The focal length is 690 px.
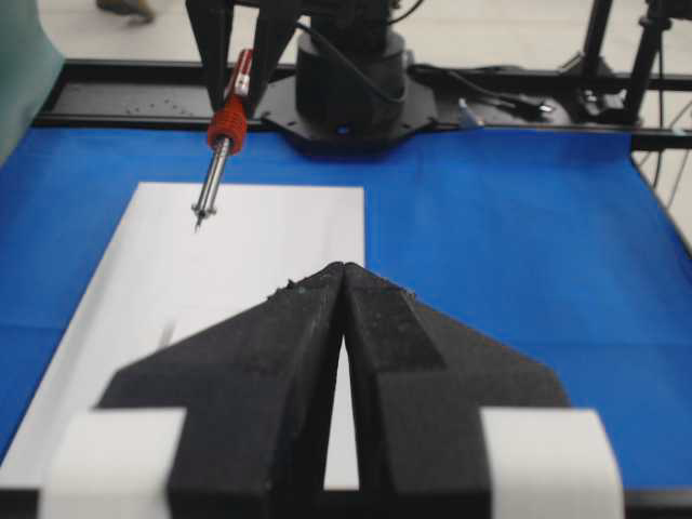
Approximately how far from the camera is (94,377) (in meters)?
0.34

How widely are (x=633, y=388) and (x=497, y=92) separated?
1.014ft

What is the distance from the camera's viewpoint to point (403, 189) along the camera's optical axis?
0.48 meters

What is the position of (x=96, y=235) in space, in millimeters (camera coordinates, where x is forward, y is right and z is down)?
(436, -151, -13)

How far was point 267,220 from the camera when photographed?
44.8 cm

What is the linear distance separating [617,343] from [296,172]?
24.3 centimetres

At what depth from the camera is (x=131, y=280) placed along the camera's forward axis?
1.317 ft

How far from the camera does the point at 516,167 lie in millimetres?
508

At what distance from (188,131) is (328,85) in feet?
0.40

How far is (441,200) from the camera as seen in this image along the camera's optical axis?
0.47 meters

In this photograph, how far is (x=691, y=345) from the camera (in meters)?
0.37

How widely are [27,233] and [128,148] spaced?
0.11 metres

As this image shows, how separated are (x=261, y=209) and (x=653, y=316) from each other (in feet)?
0.81

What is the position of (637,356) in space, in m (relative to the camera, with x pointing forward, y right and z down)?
(0.364, 0.161, 0.053)

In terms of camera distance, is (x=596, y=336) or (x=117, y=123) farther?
(x=117, y=123)

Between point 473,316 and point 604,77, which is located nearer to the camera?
point 473,316

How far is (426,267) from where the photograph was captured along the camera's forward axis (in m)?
0.42

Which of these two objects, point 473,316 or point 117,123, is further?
point 117,123

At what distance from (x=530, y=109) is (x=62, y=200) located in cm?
35.8

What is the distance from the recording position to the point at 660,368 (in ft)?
1.18

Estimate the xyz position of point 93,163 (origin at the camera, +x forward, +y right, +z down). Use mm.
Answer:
(498, -174, -67)
